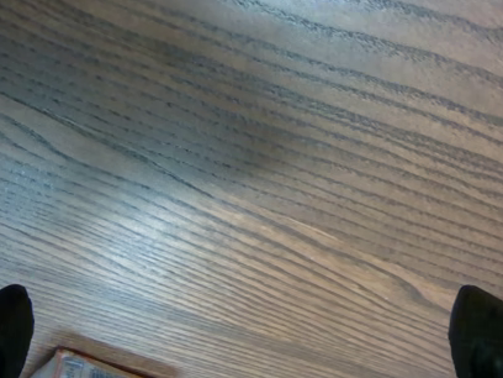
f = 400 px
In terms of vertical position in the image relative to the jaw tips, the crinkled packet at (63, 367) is further down.
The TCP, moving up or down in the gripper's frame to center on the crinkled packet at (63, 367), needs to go 0.111 m down.
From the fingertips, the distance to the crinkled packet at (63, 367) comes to 0.156 m.
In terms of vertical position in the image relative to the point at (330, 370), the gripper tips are further up.
